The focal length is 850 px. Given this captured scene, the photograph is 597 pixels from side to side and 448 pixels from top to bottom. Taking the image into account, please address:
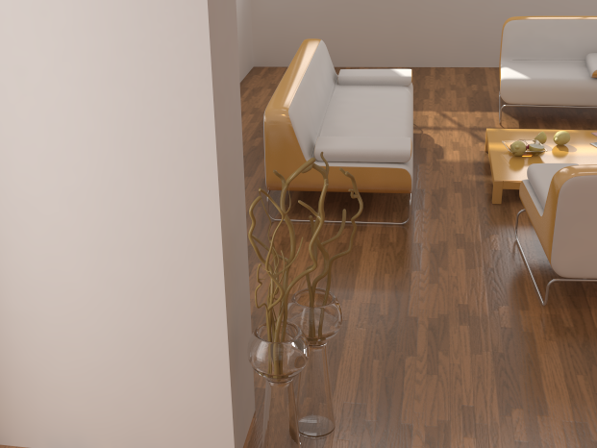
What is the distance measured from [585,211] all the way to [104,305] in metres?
2.12

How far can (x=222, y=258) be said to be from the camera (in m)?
2.61

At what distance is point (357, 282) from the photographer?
4.22 metres

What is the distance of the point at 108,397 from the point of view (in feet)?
9.52

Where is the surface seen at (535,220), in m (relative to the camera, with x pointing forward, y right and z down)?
(4.14, 1.12, -0.01)

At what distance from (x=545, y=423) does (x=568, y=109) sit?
165 inches

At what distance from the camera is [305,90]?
5234mm

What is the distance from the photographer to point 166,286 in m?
2.69

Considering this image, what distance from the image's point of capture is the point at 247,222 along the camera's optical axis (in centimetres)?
493

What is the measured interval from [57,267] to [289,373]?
826mm

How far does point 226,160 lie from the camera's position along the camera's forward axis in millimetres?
2606

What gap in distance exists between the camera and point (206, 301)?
269 cm

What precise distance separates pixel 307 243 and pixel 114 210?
2134 mm

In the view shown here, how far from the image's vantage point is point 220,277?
2.64 metres

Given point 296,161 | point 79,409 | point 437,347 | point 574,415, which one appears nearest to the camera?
point 79,409

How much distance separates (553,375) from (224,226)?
161cm

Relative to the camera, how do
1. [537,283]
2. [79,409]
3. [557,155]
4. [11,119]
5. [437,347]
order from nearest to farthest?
[11,119] → [79,409] → [437,347] → [537,283] → [557,155]

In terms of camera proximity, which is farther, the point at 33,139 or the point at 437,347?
the point at 437,347

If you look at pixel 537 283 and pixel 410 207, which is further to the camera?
pixel 410 207

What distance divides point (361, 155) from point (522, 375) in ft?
5.60

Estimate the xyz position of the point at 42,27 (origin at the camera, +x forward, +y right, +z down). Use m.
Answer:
(2.40, -0.73, -0.56)

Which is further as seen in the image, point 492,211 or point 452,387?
point 492,211

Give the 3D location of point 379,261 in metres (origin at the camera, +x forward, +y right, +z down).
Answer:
(4.43, 0.41, 0.19)
